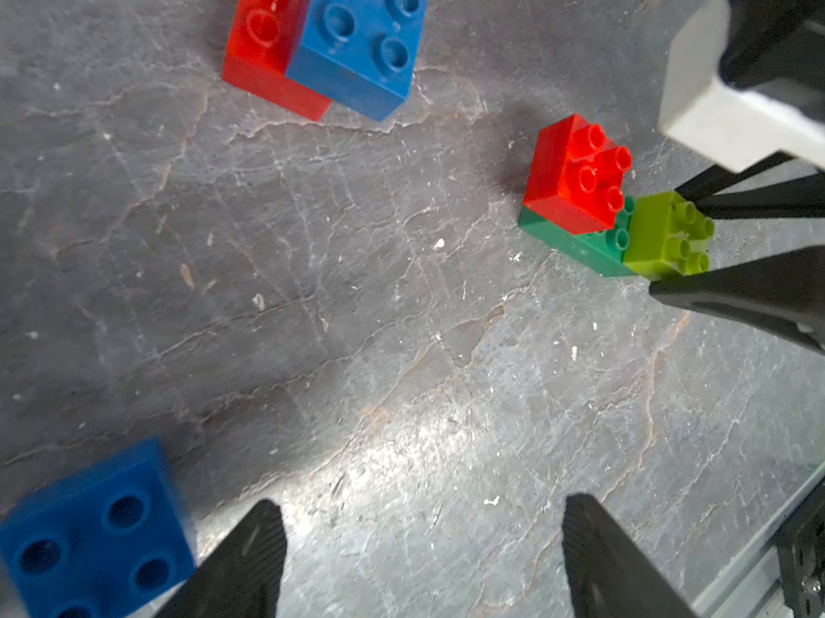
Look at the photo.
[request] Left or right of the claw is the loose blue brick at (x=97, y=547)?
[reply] left
